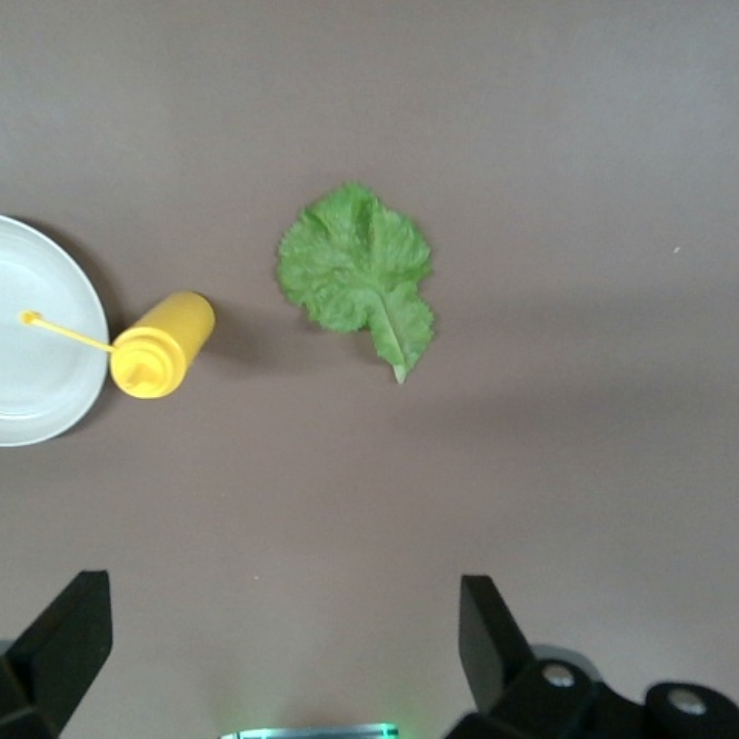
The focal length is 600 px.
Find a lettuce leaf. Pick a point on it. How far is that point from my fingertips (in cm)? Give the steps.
Where the fingertips would meet: at (290, 588), depth ≈ 16.4 cm
Lettuce leaf: at (351, 254), depth ≈ 48.0 cm
Ahead = object depth - fingertip depth = 48.0 - 16.4 = 31.6 cm
Right of the fingertips ≈ 2.8 cm
Down from the fingertips ≈ -15.4 cm
Straight-line distance = √(ahead² + right² + down²) = √(31.6² + 2.8² + (-15.4)²) = 35.3 cm
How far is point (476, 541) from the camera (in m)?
0.577
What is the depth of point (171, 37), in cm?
44.5
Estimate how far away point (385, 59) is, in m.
0.453
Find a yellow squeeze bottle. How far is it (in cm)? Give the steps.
Pixel: (153, 354)
Edge pixels: (139, 320), (187, 368)
Apparent span = √((187 - 139)² + (368 - 320)²) = 68 px
Actual span ≈ 4.4 cm
Depth = focal length × actual span / apparent span = 600 × 4.4 / 68 = 38.8 cm
